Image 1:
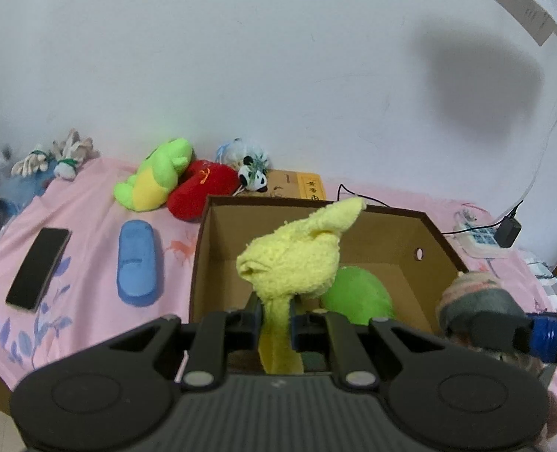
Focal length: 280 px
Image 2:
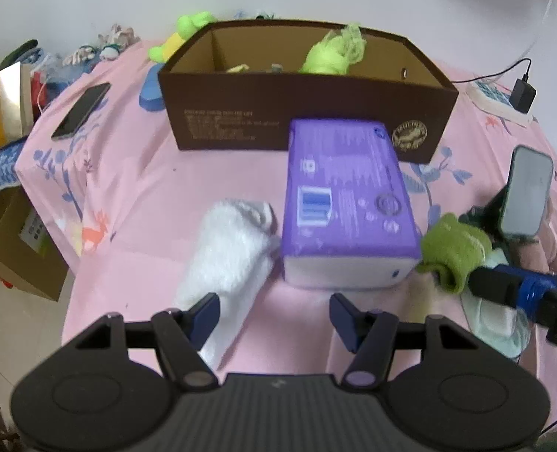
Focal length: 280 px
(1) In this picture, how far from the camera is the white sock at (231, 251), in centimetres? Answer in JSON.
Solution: {"result_cm": 18.0}
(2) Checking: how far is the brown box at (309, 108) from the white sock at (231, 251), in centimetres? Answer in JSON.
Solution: {"result_cm": 16.6}
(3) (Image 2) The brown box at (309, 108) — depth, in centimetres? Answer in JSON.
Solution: {"result_cm": 25.5}
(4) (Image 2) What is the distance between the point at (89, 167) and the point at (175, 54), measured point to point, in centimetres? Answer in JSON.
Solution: {"result_cm": 20.6}
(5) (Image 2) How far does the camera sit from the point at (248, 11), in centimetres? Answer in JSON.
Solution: {"result_cm": 50.2}
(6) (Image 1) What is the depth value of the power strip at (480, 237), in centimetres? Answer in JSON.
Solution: {"result_cm": 50.9}
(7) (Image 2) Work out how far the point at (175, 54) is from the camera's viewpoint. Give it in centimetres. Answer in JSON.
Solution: {"result_cm": 26.8}
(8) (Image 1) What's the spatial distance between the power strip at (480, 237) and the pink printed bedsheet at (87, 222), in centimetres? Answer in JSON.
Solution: {"result_cm": 81.1}
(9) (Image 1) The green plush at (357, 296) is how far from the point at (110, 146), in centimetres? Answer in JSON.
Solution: {"result_cm": 62.6}
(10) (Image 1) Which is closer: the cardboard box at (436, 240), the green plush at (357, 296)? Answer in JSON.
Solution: {"result": "green plush"}
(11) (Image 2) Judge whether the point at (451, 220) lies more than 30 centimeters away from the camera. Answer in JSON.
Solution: {"result": false}
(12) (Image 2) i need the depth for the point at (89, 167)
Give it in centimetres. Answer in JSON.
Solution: {"result_cm": 33.1}
